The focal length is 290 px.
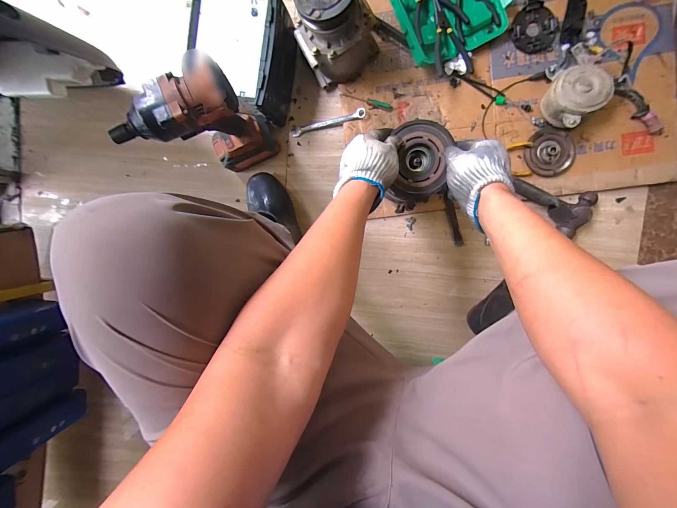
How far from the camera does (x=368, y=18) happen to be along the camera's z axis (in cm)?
52.2

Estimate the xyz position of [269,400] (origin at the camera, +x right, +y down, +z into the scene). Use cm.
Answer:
(-5.0, 10.5, 20.5)

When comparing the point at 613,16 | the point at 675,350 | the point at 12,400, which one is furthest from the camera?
the point at 613,16

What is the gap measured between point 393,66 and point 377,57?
0.133 feet

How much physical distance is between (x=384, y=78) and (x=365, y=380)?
24.65 inches

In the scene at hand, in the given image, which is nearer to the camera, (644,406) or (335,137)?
(644,406)

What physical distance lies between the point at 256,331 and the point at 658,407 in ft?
0.913

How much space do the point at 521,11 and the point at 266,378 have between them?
82.9 cm

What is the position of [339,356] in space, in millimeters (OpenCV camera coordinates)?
(2, 119, 334)

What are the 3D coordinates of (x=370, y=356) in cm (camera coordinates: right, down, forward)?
(4.1, 12.8, 36.0)

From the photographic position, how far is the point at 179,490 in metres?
0.149

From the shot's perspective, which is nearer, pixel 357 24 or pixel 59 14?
pixel 357 24

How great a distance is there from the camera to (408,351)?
0.705 metres

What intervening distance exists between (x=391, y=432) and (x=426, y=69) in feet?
2.270

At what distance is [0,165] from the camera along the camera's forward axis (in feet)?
2.500

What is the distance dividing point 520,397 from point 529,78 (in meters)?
0.647

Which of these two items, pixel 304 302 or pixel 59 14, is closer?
pixel 304 302

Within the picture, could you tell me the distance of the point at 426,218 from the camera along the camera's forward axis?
66.8cm

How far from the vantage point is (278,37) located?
56.4 centimetres

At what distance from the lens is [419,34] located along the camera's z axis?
58.0 centimetres

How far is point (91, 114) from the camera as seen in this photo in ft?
2.351

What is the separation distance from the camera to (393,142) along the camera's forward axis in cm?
42.5

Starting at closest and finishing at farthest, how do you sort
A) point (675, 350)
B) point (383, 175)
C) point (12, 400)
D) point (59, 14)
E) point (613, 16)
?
point (675, 350), point (383, 175), point (12, 400), point (613, 16), point (59, 14)
